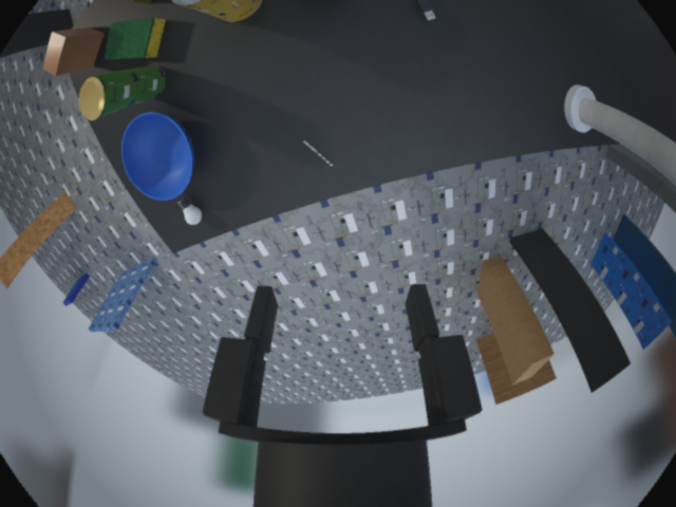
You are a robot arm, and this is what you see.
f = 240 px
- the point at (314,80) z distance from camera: 0.259 meters
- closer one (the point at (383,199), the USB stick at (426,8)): the USB stick at (426,8)
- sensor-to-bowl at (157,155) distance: 0.304 meters
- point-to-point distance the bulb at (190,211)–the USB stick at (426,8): 0.464 meters
